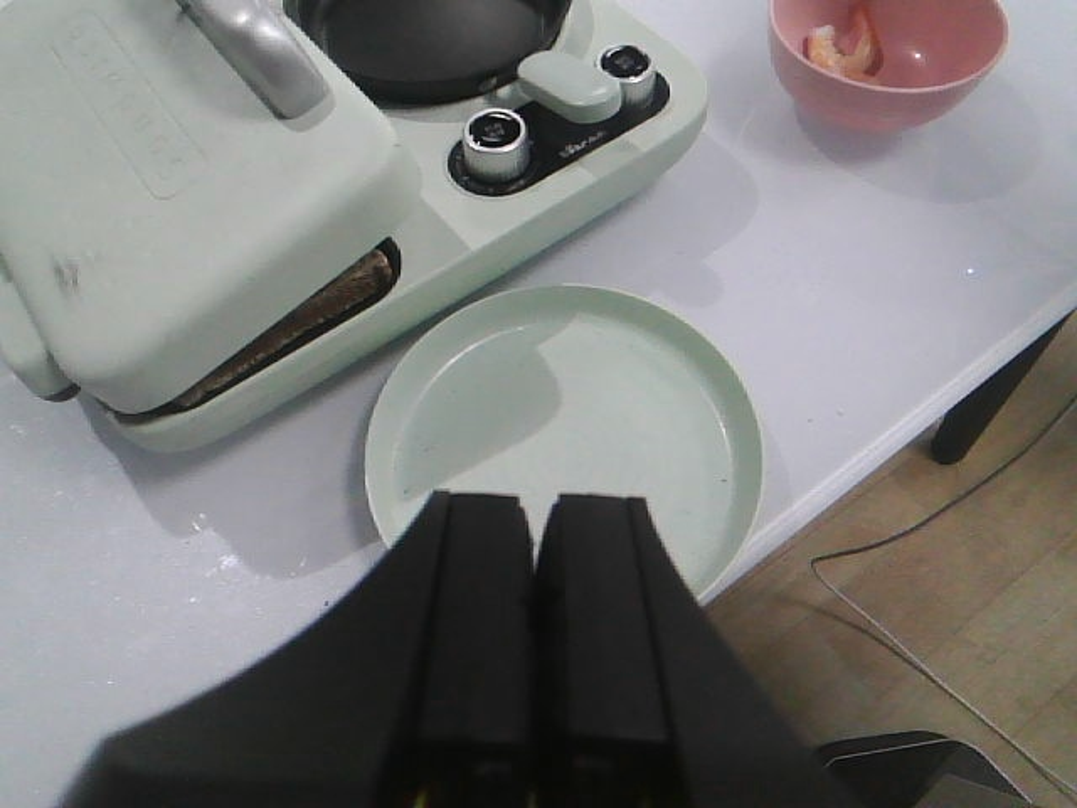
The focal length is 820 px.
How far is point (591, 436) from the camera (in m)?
0.400
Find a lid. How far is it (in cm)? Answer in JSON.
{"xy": [174, 211], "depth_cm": 33.5}
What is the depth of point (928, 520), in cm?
120.8
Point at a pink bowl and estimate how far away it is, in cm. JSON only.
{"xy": [939, 42], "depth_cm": 51.3}
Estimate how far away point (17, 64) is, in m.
0.396
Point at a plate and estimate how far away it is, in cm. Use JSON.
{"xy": [551, 391], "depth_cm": 41.3}
